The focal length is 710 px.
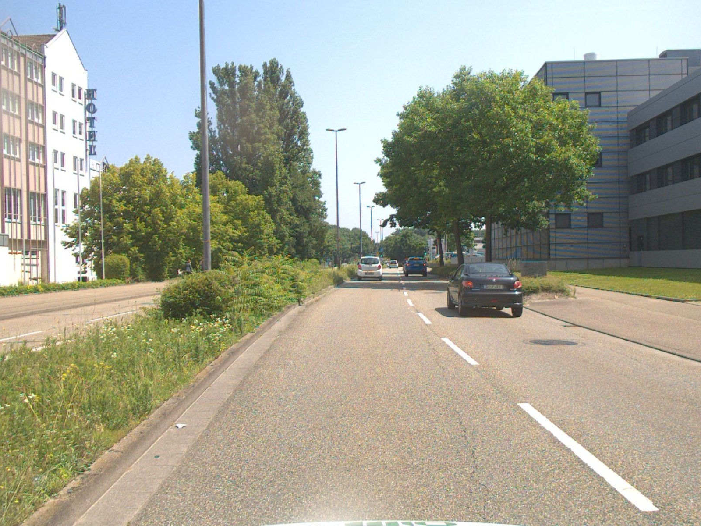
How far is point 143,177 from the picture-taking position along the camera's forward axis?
50.6 m

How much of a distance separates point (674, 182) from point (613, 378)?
40685 mm

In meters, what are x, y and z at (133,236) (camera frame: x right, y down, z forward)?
(-15.25, -1.76, 49.94)

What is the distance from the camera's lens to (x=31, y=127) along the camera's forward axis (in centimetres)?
5240

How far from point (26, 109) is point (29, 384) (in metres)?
51.2

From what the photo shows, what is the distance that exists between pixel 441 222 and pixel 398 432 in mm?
44402

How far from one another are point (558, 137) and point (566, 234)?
18957 millimetres

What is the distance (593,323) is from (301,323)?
22.3ft

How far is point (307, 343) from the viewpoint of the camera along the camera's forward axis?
12608mm

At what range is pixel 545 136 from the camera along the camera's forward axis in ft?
114

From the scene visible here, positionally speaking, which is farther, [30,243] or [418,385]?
[30,243]

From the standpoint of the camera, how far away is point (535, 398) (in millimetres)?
7806

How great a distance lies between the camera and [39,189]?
5338cm

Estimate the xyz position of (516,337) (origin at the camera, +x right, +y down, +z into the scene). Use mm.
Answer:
(3252, 1382, 13785)

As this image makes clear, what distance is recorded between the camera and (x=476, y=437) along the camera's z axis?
6268mm

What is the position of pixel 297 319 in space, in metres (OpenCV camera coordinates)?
(-1.34, 1.34, 17.76)

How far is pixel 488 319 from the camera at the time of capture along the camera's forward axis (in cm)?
1783

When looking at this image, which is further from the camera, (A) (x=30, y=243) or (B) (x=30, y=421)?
(A) (x=30, y=243)

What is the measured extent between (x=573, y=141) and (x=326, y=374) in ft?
100

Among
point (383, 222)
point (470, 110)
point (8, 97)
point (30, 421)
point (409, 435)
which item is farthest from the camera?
point (383, 222)

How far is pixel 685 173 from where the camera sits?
4364 cm

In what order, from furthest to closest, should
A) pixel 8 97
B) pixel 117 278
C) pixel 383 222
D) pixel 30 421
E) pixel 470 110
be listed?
pixel 383 222, pixel 8 97, pixel 117 278, pixel 470 110, pixel 30 421

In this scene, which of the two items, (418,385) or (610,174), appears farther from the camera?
(610,174)
